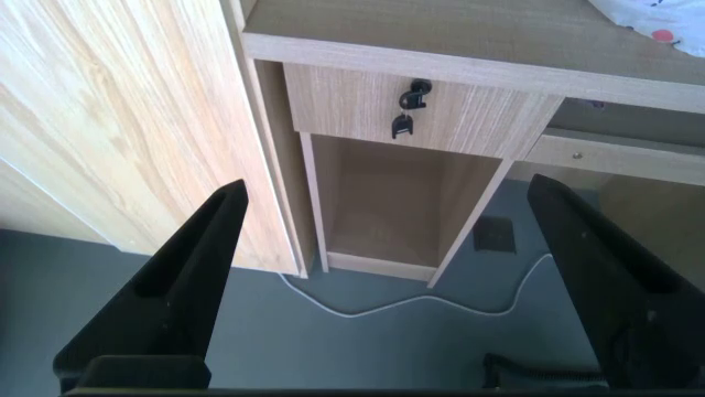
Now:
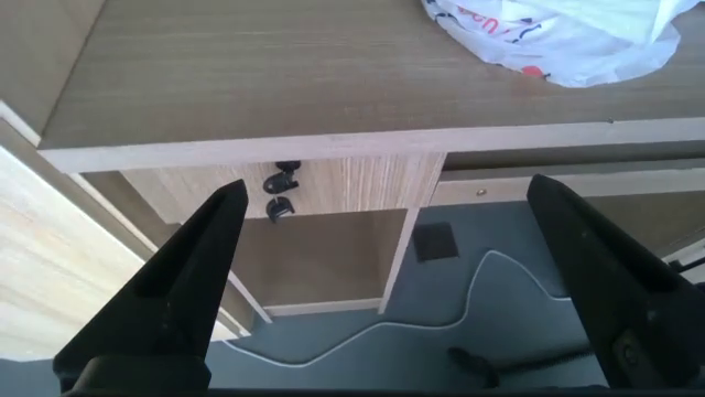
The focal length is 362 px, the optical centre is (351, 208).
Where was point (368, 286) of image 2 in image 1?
[426, 254]
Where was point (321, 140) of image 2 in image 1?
[463, 62]
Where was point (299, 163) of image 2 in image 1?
[430, 87]
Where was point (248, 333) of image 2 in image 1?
[306, 276]
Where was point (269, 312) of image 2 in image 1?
[329, 260]
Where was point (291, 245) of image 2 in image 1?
[360, 204]
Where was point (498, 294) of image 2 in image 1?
[548, 297]
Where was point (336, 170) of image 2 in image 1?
[458, 102]
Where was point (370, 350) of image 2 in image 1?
[413, 317]
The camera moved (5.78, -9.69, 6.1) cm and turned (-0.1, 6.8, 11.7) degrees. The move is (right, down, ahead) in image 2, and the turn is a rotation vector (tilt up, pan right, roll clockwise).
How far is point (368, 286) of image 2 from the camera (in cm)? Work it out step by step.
Match in image 1: (426, 254)
Lens distortion: small
Without the rotation = (426, 254) rotated by (0.1, -6.8, -11.7) degrees = (390, 241)
Parallax in y = 241 - 286 = -45 px
Pixels from centre = 241 - 208 = 33 px
Depth = (focal length * move down - pixels from centre * move ahead) / parallax = (362 * (-9.69) - 33 * 6.1) / (-45) = (-3507.78 - 201.3) / (-45) = -3709.08 / (-45) = 82.4 cm
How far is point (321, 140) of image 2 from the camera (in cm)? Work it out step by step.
Match in image 1: (463, 62)
Lens distortion: small
Without the rotation = (463, 62) rotated by (0.1, -6.8, -11.7) degrees = (387, 50)
Parallax in y = 50 - 140 = -90 px
Pixels from centre = 50 - 208 = -158 px
Depth = (focal length * move down - pixels from centre * move ahead) / parallax = (362 * (-9.69) - (-158) * 6.1) / (-90) = (-3507.78 - (-963.8)) / (-90) = -2543.98 / (-90) = 28.3 cm
